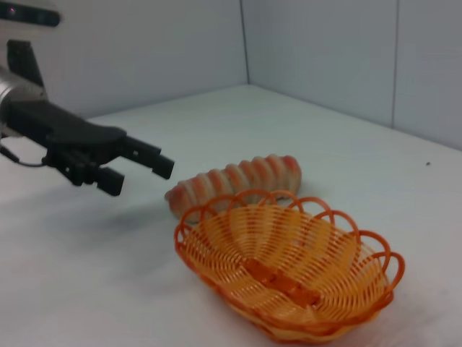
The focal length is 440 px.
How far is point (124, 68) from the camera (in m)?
0.825
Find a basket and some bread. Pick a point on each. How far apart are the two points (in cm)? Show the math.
Basket: at (346, 253), depth ~ 33.1 cm
Bread: at (234, 181), depth ~ 43.1 cm
Difference in the image plane ~ 9.9 cm
Depth difference = 43.1 - 33.1 = 10.0 cm
Total distance = sqrt(difference in the image plane**2 + depth difference**2) = sqrt(9.9**2 + 10.0**2) = 14.1 cm
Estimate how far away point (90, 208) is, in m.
0.492
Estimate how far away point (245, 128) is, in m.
0.693
